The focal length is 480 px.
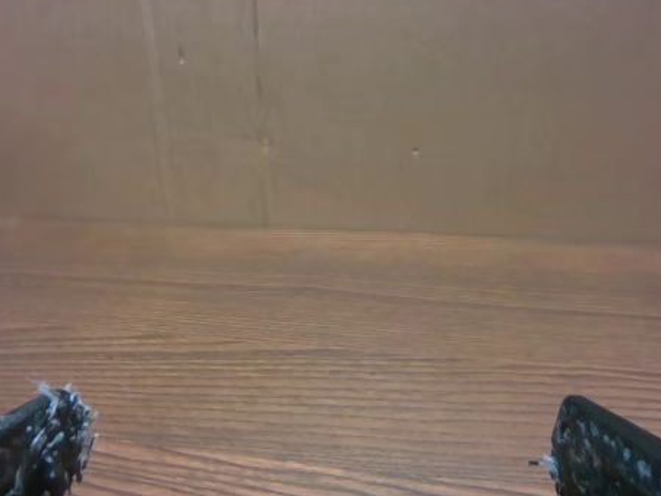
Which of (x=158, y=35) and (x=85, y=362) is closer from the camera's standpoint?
(x=85, y=362)

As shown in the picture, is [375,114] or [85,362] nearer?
[85,362]

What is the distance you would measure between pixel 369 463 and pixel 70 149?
589 mm

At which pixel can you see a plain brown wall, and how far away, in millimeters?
[446, 100], 559 millimeters

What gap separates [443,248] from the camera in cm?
59.1

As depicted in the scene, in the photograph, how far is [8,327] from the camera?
0.45 metres

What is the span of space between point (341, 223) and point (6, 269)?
0.41m

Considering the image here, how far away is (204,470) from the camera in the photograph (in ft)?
0.99

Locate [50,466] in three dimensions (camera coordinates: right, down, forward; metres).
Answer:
(-0.048, 0.038, 0.081)

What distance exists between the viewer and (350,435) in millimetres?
327

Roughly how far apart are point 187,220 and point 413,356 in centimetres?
40.7

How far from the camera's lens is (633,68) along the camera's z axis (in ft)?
1.70

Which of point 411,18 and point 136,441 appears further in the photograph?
point 411,18

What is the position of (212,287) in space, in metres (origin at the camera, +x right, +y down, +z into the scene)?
(-0.127, 0.043, 0.513)

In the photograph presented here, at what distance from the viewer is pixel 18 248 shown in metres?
0.61

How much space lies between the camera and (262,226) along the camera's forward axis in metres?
0.66

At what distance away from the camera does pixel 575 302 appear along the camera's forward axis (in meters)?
0.47

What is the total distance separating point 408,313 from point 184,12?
0.44 meters
